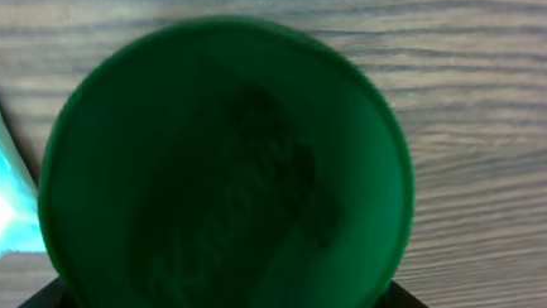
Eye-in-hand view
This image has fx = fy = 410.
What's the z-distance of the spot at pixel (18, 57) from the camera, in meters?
0.135 meters, roughly.
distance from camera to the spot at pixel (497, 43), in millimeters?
The camera is 156 millimeters from the spot at pixel (497, 43).
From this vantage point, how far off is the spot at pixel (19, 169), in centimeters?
13.7 centimeters from the camera.
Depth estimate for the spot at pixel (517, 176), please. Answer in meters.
About 0.172 meters.
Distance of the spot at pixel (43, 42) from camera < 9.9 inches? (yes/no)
Yes.
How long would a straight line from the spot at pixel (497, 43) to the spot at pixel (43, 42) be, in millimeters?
164 millimeters or so.
